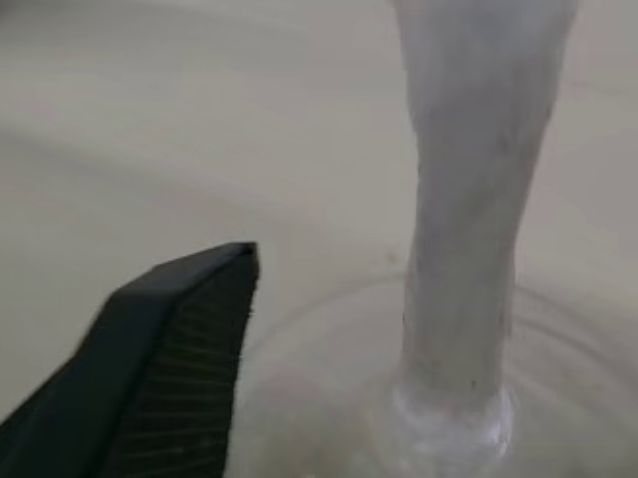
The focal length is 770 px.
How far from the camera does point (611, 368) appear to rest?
14.2 centimetres

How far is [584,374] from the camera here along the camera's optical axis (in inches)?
5.55

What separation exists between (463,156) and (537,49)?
15 mm

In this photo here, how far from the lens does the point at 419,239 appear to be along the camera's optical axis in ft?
0.320

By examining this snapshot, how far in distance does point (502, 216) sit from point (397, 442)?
0.057 m

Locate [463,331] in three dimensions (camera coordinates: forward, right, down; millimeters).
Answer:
(110, 21, 13)

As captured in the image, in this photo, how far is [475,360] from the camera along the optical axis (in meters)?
0.117

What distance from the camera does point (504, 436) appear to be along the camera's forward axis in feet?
0.427

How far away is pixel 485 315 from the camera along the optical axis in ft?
0.352

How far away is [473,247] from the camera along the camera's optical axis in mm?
92

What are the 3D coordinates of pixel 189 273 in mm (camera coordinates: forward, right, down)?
(86, -14, 4)

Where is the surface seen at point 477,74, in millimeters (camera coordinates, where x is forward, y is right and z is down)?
(74, 16, -16)

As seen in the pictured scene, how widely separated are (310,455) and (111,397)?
0.232ft

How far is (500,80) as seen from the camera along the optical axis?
7.4cm

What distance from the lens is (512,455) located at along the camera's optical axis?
127 mm

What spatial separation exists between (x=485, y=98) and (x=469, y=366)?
0.055 m
